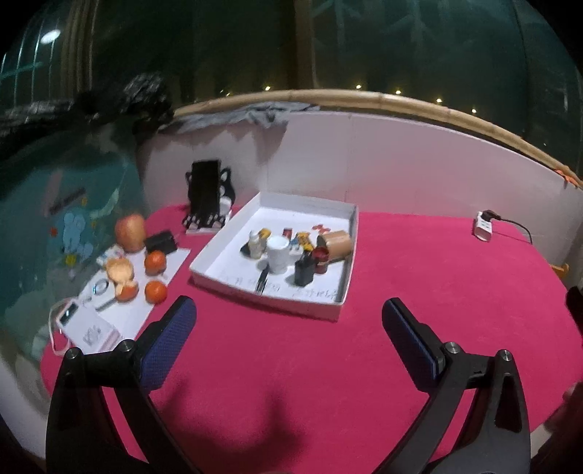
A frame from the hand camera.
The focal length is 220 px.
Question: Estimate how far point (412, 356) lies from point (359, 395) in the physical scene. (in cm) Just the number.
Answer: 19

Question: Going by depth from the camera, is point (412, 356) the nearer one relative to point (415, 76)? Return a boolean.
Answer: true

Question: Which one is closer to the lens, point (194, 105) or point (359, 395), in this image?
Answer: point (359, 395)

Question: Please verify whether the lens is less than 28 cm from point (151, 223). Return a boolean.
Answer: false

